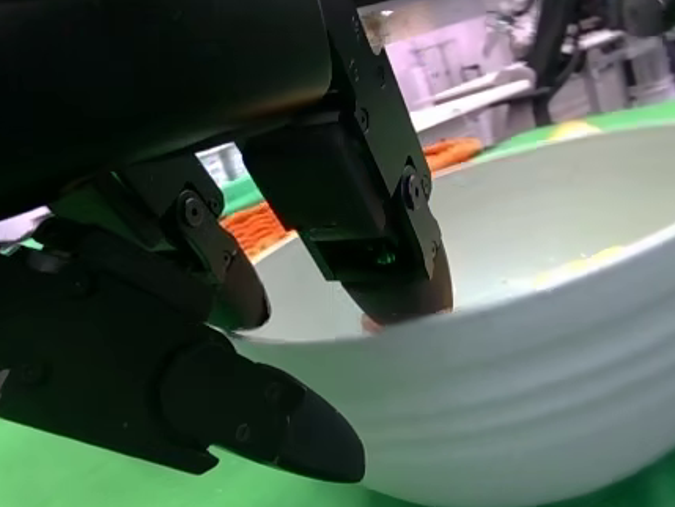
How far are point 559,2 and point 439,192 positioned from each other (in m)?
1.942

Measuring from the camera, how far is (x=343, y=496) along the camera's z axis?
0.257m

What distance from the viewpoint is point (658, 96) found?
2.553m

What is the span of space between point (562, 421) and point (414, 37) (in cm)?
657.1

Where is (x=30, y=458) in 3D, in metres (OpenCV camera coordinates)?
(-0.210, 0.140, 0.417)

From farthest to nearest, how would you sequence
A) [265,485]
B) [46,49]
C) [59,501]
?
1. [59,501]
2. [265,485]
3. [46,49]

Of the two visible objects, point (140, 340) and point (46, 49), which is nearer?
point (46, 49)

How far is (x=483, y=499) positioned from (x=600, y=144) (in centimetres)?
15.9

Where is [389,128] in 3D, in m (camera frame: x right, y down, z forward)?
(0.011, -0.025, 0.125)

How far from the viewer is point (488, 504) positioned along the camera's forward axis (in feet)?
0.574

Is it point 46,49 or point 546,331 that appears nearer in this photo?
point 46,49

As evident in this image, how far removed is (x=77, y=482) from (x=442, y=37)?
6551mm

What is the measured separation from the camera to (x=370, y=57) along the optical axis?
0.392 feet

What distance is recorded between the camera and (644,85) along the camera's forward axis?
2593 mm

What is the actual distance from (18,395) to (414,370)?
79mm

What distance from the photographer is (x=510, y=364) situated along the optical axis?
131 millimetres

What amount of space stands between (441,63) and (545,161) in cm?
644.5

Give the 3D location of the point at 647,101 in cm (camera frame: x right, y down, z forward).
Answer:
(132.1, -64.7, 259.4)

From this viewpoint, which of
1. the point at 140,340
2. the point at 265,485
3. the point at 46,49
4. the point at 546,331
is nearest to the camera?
the point at 46,49

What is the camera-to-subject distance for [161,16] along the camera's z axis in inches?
2.78

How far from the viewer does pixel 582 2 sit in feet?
6.353

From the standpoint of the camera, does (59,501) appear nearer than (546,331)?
No

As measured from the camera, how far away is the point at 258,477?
0.967 feet
